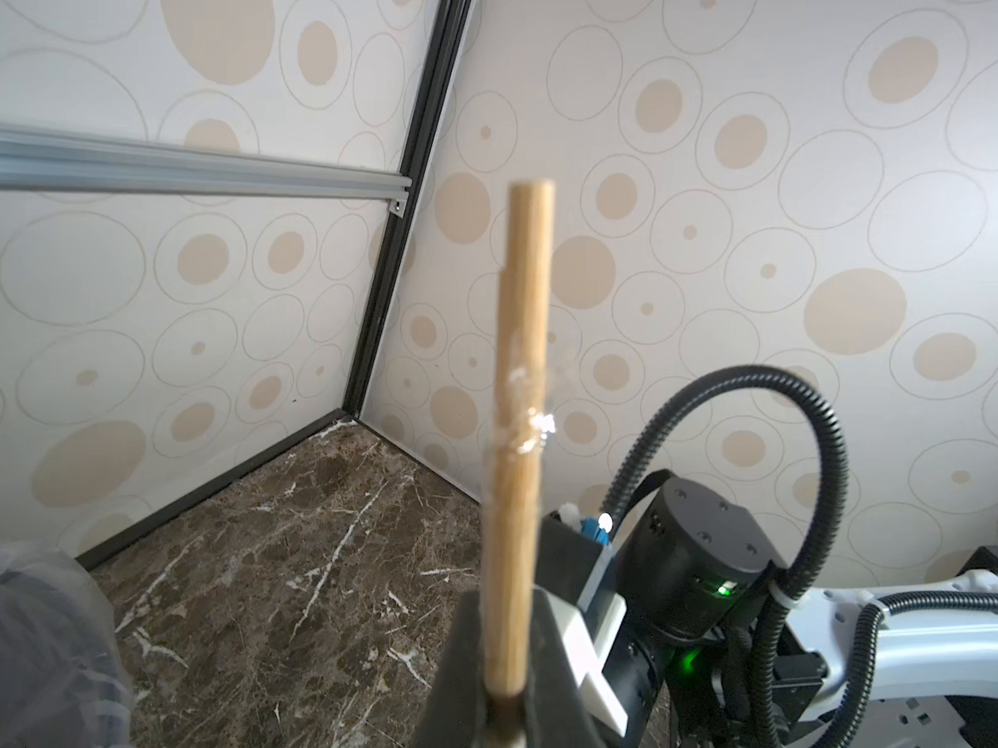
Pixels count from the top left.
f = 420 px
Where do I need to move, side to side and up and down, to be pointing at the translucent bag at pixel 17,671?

Left by 0.264 metres, then down by 0.151 metres

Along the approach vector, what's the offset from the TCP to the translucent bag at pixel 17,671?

0.073 metres

